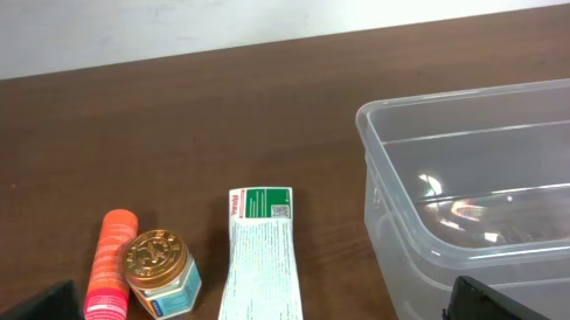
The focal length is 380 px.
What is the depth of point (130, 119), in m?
0.459
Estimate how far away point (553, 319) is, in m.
0.220
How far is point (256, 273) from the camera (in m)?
0.243
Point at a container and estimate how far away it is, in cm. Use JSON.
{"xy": [162, 275], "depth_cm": 23.1}
